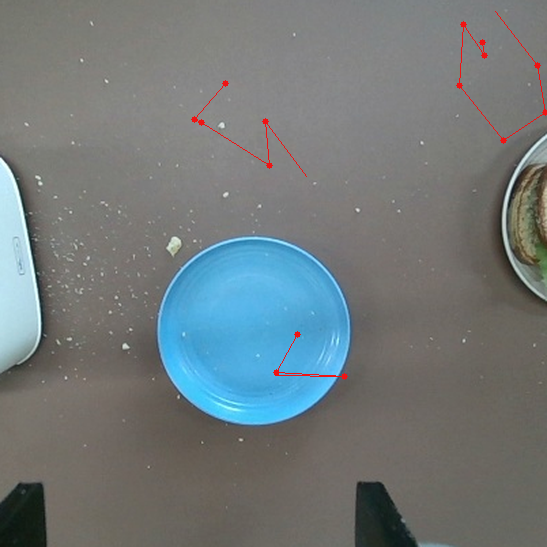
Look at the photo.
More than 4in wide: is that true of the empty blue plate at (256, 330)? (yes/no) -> Yes
